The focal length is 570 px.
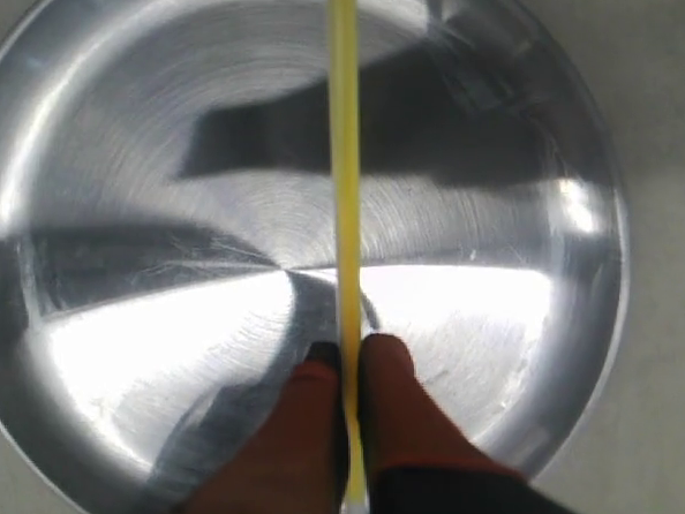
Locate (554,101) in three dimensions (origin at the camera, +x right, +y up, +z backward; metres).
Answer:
(0.076, 0.056, -0.202)

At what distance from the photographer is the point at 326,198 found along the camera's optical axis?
22.0 cm

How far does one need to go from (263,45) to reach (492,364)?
0.15 meters

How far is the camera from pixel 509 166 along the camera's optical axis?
0.695 feet

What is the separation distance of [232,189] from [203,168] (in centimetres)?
1.4

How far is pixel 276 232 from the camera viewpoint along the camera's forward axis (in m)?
0.22

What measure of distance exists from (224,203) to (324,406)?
146 millimetres

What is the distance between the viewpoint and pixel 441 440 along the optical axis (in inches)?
3.12

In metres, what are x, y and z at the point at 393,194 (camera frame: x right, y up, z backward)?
(0.020, 0.024, -0.217)

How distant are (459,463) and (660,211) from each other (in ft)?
0.60

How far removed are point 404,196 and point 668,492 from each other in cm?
16.6

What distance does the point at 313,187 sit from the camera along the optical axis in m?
0.22

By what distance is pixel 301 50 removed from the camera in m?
0.21

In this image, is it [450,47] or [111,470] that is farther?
[111,470]

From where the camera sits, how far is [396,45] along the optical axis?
20.5 centimetres

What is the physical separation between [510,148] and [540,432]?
11.3 cm

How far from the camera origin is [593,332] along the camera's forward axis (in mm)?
221

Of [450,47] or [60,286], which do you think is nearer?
[450,47]

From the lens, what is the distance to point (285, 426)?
0.08 m

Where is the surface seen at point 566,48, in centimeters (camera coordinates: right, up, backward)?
(8.2, 7.7, -20.7)

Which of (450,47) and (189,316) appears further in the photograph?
(189,316)
